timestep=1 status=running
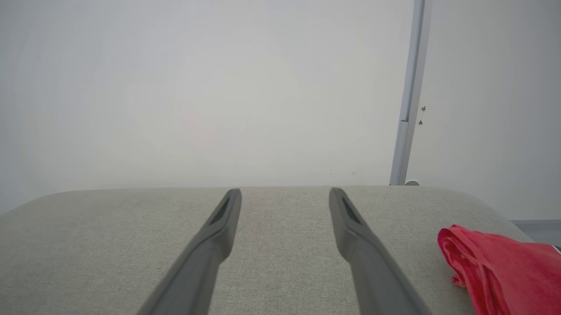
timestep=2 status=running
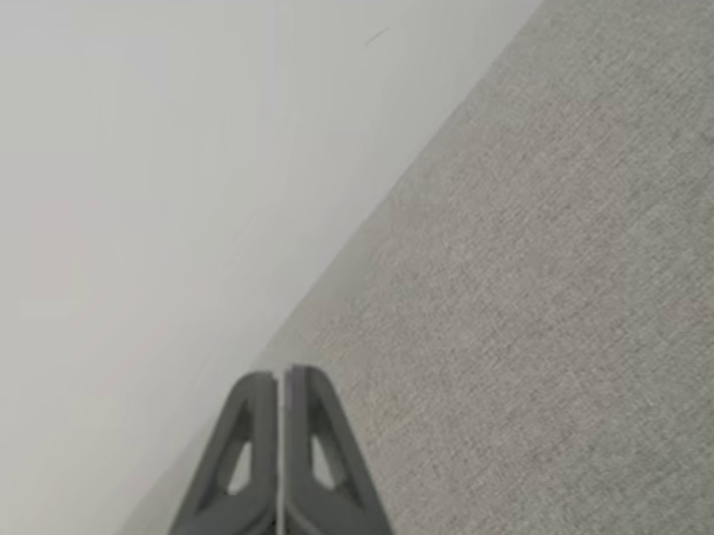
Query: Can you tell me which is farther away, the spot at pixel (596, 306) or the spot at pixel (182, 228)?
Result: spot at pixel (182, 228)
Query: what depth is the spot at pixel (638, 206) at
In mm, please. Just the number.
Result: 247
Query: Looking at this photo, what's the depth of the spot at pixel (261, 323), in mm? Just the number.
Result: 672
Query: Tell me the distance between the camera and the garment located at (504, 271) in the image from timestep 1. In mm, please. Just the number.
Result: 193
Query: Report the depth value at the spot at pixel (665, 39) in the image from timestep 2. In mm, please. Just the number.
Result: 281
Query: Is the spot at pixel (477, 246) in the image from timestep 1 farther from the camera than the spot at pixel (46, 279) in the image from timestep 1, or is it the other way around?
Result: spot at pixel (46, 279) in the image from timestep 1
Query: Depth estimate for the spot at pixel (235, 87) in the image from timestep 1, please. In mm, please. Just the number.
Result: 553
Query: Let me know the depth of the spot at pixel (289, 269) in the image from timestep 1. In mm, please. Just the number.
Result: 261
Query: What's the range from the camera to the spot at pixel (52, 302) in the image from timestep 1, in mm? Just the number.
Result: 242
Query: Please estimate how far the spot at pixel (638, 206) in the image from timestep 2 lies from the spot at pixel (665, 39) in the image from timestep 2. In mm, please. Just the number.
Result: 72
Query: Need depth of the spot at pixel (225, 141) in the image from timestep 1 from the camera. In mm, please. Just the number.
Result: 615
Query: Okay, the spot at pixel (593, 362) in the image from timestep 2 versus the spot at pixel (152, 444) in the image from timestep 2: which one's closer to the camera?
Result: spot at pixel (593, 362) in the image from timestep 2
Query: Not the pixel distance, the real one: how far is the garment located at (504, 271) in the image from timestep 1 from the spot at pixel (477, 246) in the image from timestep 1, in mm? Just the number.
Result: 33
